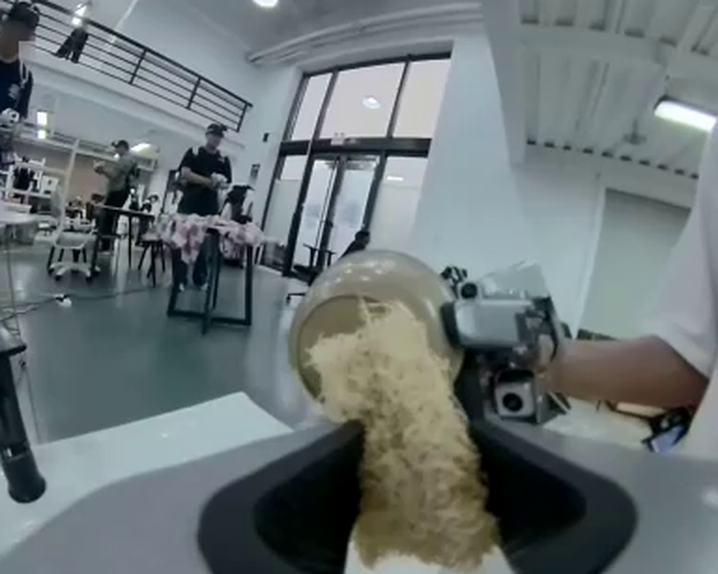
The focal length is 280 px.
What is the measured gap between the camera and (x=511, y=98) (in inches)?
76.81

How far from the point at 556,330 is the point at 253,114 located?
743.6cm

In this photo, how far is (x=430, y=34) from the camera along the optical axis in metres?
3.63

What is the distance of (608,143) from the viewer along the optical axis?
2.29m

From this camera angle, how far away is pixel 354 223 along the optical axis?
488.6cm

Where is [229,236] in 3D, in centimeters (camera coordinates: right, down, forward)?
(-88.1, -33.4, 185.4)

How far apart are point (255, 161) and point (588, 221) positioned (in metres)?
6.21

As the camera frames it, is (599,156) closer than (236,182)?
Yes

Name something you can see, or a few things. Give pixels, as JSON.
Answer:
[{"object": "scrubber", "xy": [402, 434]}]

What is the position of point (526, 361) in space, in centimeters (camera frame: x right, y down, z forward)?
(14.4, 6.7, 21.5)

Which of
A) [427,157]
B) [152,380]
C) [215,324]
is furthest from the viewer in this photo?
[427,157]

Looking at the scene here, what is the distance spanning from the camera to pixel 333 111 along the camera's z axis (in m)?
5.21

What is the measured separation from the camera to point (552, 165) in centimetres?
293.3

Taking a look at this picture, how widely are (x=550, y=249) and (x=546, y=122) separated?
1548mm

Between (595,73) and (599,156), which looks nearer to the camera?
(595,73)

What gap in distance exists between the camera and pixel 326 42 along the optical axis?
452.6 cm

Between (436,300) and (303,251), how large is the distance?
5443mm

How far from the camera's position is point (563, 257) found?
2938mm
